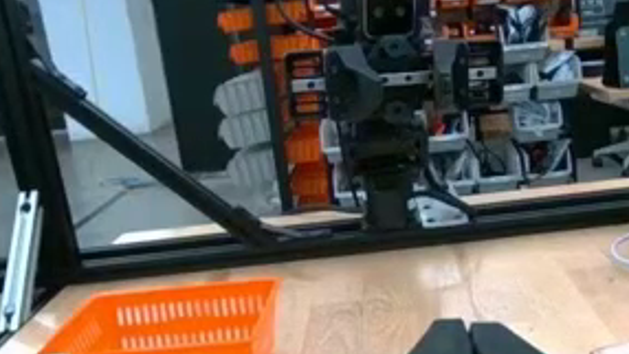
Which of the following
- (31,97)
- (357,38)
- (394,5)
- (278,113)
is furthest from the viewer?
(278,113)

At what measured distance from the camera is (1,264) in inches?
32.91

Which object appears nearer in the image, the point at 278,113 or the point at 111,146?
the point at 111,146

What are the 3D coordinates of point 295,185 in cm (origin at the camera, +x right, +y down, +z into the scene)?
(-6.4, 3.8, 283.2)

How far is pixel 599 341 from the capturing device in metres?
0.491

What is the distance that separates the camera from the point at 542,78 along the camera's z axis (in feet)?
7.286

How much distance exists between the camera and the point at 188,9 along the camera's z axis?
4.428m

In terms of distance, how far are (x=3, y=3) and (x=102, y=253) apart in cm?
27.7

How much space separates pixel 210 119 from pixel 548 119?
263.6 cm

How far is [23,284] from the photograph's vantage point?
0.713 meters

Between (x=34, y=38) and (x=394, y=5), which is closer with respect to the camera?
(x=394, y=5)

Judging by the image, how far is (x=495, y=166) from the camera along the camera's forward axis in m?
2.367

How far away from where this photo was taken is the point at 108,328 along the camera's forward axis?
0.586 metres

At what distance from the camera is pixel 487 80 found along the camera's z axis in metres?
0.591

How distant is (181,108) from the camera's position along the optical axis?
14.819ft

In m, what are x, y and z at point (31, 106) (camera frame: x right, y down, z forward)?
(-0.281, -0.069, 0.754)

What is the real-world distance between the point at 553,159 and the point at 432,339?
2.324 meters

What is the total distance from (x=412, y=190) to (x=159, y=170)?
267 millimetres

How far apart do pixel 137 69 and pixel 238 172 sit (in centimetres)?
212.0

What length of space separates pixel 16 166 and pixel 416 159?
1.346 ft

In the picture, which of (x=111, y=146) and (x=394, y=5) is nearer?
(x=394, y=5)

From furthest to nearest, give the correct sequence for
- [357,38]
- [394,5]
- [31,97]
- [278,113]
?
[278,113]
[31,97]
[357,38]
[394,5]

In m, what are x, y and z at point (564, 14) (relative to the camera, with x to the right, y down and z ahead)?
(0.817, -0.530, 2.273)
